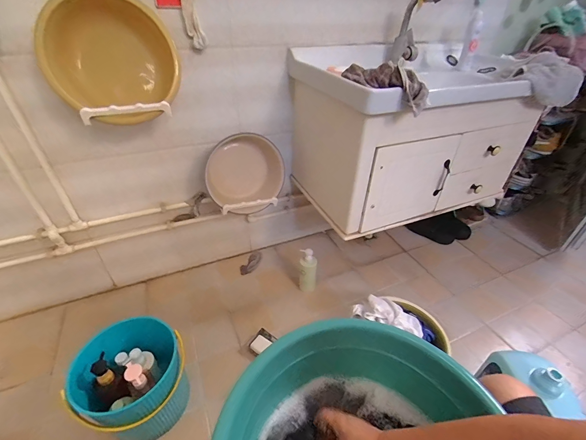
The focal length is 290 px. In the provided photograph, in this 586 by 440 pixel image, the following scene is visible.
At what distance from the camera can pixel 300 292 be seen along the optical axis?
123.9 cm

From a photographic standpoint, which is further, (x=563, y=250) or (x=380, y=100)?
(x=563, y=250)

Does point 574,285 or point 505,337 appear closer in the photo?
point 505,337

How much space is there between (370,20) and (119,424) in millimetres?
1440

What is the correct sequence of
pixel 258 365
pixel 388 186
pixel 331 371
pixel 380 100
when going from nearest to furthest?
pixel 258 365 < pixel 331 371 < pixel 380 100 < pixel 388 186

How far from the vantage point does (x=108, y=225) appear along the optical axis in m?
1.07

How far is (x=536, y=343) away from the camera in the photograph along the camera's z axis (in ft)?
3.63

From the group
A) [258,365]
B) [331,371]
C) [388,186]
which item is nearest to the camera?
[258,365]

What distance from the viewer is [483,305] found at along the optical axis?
1248mm

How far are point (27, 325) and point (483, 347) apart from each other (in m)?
1.71

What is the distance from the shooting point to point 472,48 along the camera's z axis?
1.15m

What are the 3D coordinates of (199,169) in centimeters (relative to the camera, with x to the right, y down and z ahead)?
(-35.0, -18.9, 109.3)

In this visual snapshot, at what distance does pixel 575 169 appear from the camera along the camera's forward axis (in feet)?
5.52

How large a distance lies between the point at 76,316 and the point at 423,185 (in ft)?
4.65

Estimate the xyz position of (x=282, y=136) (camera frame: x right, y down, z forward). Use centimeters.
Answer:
(-4.2, -33.4, 116.1)

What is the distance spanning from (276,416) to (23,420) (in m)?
0.94

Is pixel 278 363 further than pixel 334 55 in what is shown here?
No

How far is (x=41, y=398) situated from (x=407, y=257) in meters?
1.53

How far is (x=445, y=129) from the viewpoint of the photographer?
0.90 metres

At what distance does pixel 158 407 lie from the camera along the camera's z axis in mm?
751

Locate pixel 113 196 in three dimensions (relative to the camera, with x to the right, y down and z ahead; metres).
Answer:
(-0.634, -0.083, 1.025)

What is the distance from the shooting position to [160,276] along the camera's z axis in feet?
4.36

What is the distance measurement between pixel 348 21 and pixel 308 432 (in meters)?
1.21
